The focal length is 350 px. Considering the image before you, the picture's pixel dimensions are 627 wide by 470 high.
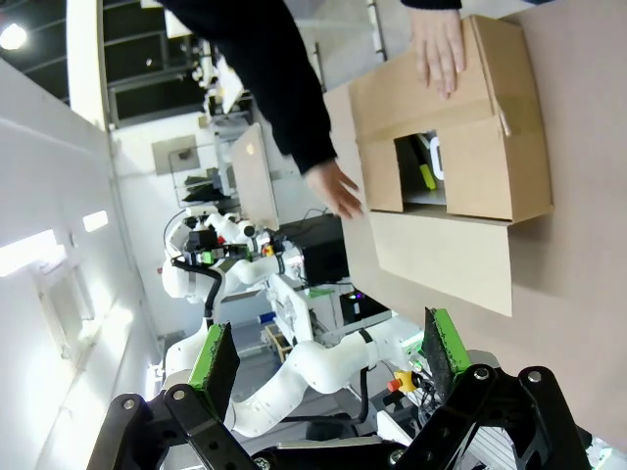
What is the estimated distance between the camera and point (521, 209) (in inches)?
15.04

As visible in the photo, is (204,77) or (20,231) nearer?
(20,231)

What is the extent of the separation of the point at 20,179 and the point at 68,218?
955mm

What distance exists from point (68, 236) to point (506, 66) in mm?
3602

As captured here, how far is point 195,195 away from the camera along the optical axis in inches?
191.02

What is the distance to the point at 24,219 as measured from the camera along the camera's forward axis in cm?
202.5

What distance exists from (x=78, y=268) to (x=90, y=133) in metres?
2.106

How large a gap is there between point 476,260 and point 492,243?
43 mm

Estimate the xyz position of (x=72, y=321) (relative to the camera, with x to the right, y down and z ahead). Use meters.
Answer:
(-2.063, 0.677, 2.530)

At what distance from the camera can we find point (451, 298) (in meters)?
0.674

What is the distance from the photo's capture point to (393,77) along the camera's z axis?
0.498 meters

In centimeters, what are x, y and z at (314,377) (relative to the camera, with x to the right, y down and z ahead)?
(0.2, 36.1, 91.2)

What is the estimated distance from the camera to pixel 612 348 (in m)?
0.339

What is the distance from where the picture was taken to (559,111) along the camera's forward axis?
355 millimetres

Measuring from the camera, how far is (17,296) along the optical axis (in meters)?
1.728

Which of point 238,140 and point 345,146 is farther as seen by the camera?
point 238,140

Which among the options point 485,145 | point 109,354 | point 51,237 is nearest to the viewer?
point 485,145

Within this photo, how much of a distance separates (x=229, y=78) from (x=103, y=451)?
2.391 metres

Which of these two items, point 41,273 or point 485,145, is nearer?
point 485,145

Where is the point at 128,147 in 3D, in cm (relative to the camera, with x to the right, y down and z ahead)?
(-294.8, -151.7, 504.3)

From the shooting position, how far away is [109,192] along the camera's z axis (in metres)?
4.597

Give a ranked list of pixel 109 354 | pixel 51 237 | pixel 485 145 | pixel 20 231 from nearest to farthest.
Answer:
pixel 485 145
pixel 20 231
pixel 51 237
pixel 109 354

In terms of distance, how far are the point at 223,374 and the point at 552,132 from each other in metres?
0.464
